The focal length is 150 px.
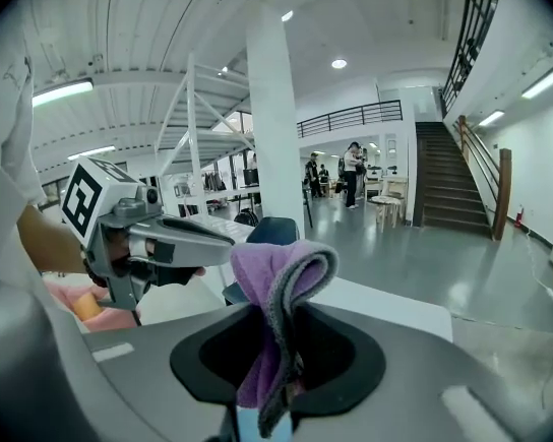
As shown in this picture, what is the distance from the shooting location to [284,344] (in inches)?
3.36

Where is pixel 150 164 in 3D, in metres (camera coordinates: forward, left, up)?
(4.030, 4.063, 1.874)

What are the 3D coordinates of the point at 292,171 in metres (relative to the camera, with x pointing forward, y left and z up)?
(1.073, -0.112, 0.359)

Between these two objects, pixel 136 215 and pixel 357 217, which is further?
pixel 357 217

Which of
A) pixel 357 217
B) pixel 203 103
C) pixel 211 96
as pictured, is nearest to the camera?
pixel 203 103

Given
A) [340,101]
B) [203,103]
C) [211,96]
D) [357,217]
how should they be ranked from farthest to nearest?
1. [340,101]
2. [357,217]
3. [211,96]
4. [203,103]

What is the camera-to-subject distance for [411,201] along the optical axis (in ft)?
6.186

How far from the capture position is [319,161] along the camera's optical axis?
19.841 feet

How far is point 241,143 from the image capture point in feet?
4.227

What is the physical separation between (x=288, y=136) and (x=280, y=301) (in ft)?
3.698

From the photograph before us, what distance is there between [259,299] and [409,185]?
9.406 feet

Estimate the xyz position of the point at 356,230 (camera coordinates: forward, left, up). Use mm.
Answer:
(2151, -1204, -133)

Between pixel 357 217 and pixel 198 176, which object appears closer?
pixel 198 176

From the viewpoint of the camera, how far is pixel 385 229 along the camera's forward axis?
6.471ft

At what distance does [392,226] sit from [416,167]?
962 millimetres

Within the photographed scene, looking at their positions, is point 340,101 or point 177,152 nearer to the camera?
point 177,152

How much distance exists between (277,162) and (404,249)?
1633 millimetres

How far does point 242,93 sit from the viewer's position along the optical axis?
3.595 feet

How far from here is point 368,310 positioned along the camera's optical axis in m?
0.401

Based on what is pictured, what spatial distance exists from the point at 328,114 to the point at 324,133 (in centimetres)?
80.3

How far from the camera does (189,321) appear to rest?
0.065 meters

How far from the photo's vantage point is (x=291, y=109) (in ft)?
3.233

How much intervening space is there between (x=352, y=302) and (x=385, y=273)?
0.977 meters
